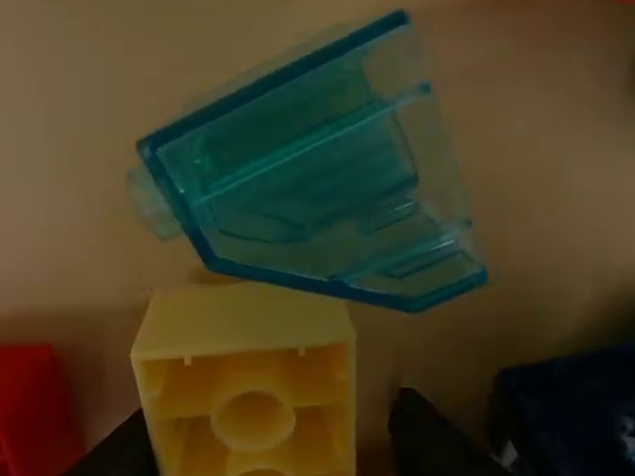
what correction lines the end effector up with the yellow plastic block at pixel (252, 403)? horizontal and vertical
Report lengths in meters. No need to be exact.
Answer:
0.01 left, 0.02 up
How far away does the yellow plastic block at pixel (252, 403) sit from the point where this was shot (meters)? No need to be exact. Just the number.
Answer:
0.07
